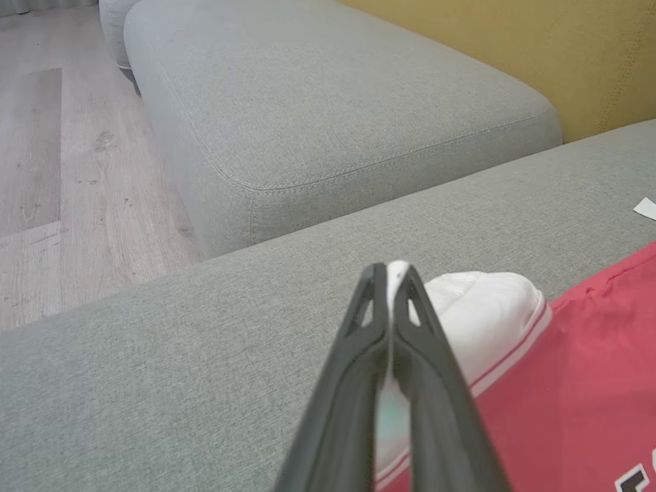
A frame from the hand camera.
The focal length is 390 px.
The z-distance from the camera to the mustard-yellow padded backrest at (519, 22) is 0.651 m.
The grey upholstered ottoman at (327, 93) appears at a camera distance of 0.551 m.
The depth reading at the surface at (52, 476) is 0.195 m.
